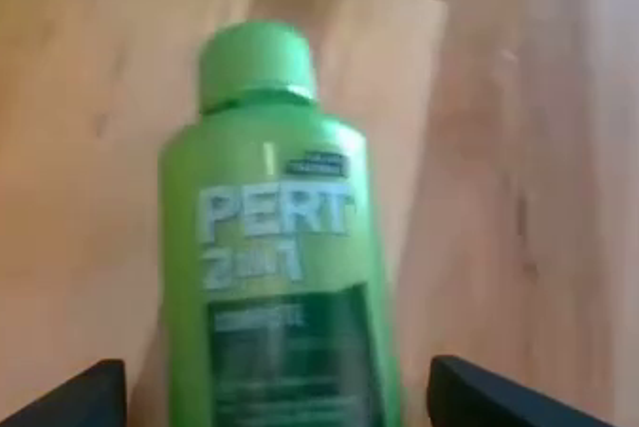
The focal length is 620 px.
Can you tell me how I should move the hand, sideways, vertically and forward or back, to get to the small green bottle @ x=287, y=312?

Left by 2 mm / up by 20 mm / back by 16 mm.

